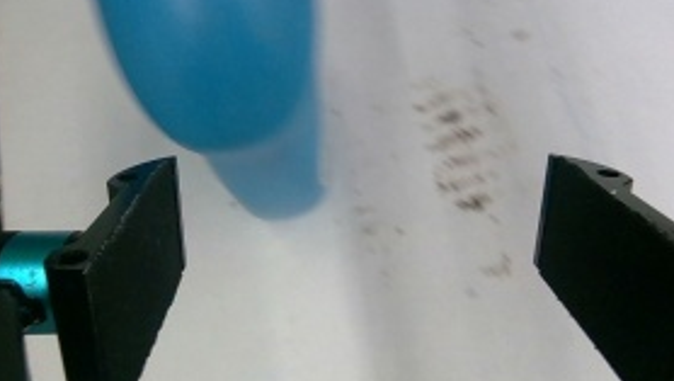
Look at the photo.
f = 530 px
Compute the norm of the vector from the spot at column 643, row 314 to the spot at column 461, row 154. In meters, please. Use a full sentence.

The spot at column 643, row 314 and the spot at column 461, row 154 sit about 0.198 m from each other.

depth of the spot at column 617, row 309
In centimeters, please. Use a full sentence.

The distance between the lens and the spot at column 617, row 309 is 8.5 cm.

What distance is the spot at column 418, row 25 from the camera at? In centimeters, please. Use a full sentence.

The distance from the camera to the spot at column 418, row 25 is 28.6 cm.

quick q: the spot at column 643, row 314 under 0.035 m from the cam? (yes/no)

No.

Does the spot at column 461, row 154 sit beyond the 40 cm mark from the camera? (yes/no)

No.

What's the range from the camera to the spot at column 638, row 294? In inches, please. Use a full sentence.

The range from the camera to the spot at column 638, row 294 is 3.2 in.

